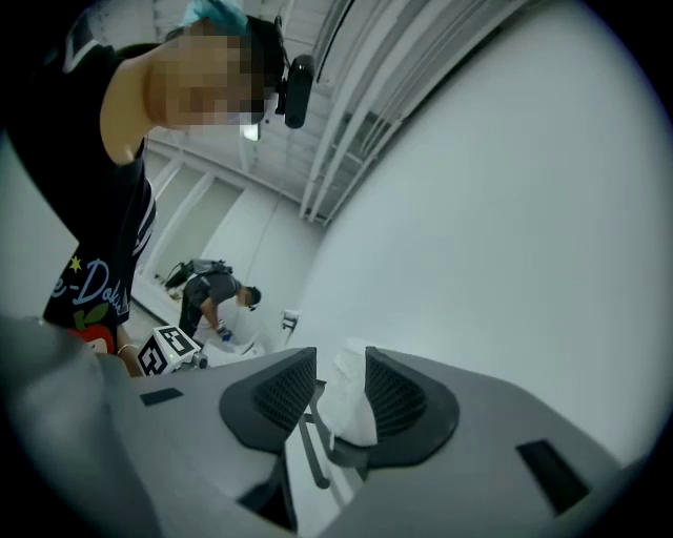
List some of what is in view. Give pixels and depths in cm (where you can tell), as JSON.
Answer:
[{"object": "person", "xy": [216, 297]}, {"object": "new roll", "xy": [349, 400], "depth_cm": 14.0}]

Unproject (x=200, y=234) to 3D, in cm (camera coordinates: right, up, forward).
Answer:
(-204.4, 49.0, 192.3)

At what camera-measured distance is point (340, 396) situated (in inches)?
5.95

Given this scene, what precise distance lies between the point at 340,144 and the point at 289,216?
1546 millimetres

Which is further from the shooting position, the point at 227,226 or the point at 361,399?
the point at 227,226

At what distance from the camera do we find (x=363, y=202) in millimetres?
1026

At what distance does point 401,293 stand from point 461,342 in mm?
150

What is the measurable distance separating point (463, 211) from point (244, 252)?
96.40 inches

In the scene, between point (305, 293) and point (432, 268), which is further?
point (305, 293)

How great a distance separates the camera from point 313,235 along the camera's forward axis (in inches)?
99.57

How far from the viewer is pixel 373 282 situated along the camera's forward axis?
41.0 cm

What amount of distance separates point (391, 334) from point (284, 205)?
2713 mm

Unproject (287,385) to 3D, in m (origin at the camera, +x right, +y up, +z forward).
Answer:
(-0.027, -0.064, 0.073)

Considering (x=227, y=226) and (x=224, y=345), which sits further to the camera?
(x=227, y=226)

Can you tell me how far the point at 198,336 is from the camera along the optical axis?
5.282 ft

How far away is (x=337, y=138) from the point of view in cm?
123.0

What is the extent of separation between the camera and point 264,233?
89.66 inches

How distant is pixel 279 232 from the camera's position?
92.79 inches
